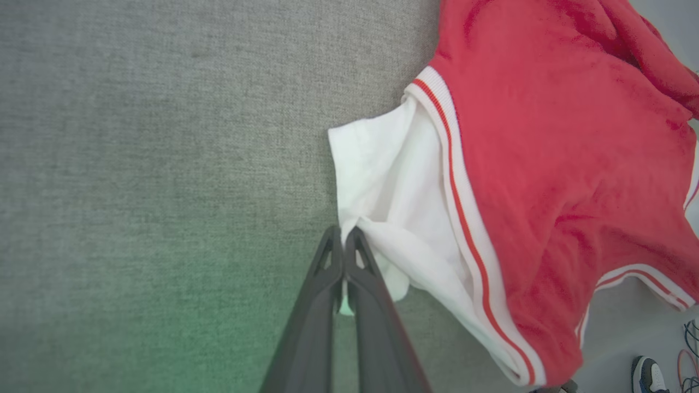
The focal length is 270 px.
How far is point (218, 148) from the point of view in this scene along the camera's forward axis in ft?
0.343

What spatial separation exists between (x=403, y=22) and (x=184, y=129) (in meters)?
0.123

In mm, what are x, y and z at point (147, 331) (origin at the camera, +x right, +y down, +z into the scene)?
(-73, 44, 94)

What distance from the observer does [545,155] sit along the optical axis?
0.544 ft

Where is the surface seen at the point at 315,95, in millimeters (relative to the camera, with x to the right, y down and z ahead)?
(-15, -51, 120)

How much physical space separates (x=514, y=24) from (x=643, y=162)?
0.154 metres

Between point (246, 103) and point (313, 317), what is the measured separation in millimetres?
89

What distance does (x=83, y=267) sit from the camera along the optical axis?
0.288ft

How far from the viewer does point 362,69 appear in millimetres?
129

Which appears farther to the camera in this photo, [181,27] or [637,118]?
[637,118]

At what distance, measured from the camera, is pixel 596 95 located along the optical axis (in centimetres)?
18.8

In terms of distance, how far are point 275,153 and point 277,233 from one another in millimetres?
33

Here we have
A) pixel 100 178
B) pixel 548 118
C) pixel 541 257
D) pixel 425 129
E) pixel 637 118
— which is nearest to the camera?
pixel 100 178

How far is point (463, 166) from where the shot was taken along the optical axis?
0.139 meters

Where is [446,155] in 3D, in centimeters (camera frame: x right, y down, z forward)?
(4.8, -2.6, 13.2)

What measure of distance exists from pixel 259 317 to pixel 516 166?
0.519 feet

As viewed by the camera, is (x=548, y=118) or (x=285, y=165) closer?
(x=285, y=165)

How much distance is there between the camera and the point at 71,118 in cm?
8.9

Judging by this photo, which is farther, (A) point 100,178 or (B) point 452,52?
(B) point 452,52

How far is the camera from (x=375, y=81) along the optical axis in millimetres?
131

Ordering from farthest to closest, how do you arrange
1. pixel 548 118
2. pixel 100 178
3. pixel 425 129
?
1. pixel 548 118
2. pixel 425 129
3. pixel 100 178

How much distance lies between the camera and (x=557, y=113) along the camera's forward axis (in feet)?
0.579

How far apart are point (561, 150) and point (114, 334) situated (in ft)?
0.818
